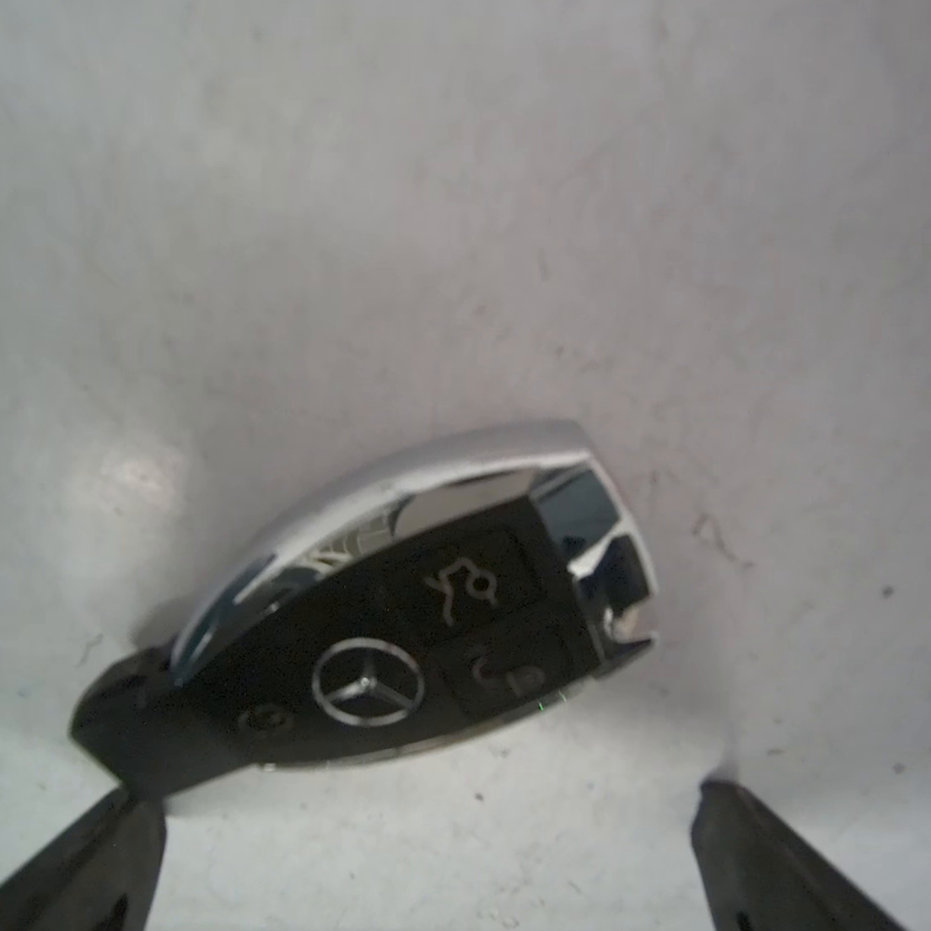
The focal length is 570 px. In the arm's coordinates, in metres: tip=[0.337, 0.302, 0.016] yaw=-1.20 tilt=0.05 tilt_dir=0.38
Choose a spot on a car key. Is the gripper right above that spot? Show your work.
Car key: at (386, 637)
Where the gripper would land: (433, 815)
Offset right in the picture ~ -0.007 m
Offset up in the picture ~ 0.041 m
Picture right, in the arm's axes = (cos(yaw), sin(yaw)) = (cos(-1.20), sin(-1.20)) = (0.362, -0.932)
Picture up, in the arm's axes = (-sin(yaw), cos(yaw)) = (0.932, 0.362)
Move = offset right * picture right + offset up * picture up = -0.007 * (0.362, -0.932) + 0.041 * (0.932, 0.362) = (0.036, 0.021) m
Goal = tip + move = (0.337, 0.302) + (0.036, 0.021) = (0.373, 0.323) m
Length of the move = sqrt(0.036**2 + 0.021**2) = 0.042 m
Lined up (within 0.02 m)? 0.042 >= 0.02, so no
